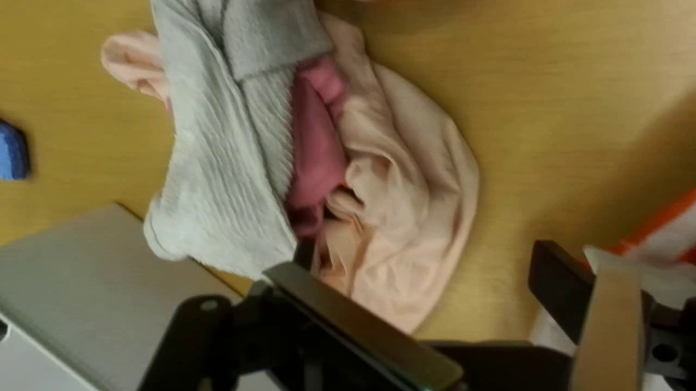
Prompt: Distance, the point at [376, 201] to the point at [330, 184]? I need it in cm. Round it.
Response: 4 centimetres

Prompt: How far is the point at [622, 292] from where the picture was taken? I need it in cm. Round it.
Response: 12 centimetres

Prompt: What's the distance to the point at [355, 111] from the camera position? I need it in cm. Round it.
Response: 27 centimetres

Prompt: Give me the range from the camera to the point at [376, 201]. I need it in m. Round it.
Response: 0.25 metres

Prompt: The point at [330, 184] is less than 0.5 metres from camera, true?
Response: Yes

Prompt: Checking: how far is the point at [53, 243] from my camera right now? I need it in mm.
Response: 365 millimetres

